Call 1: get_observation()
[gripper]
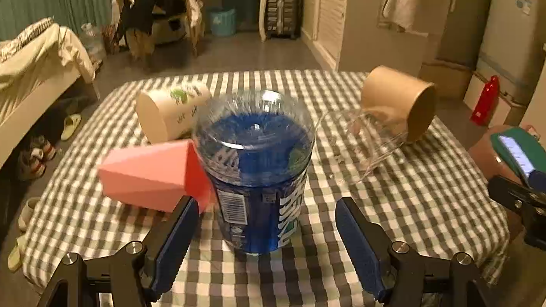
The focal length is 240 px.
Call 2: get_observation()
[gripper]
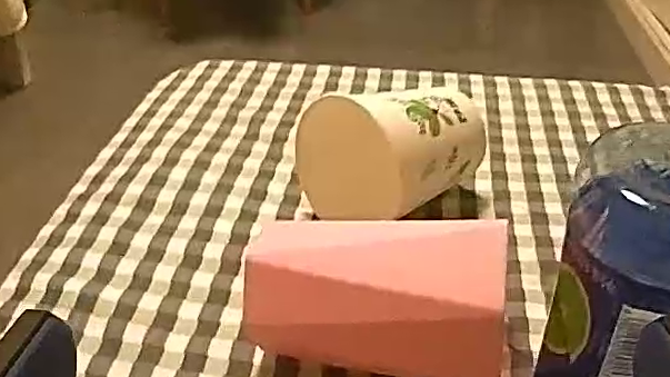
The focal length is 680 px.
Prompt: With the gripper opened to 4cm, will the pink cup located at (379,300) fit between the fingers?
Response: No.

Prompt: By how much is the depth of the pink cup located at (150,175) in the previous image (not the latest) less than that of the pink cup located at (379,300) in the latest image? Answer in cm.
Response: 6.0

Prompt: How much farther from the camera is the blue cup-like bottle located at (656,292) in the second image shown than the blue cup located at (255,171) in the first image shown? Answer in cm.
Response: 5.4

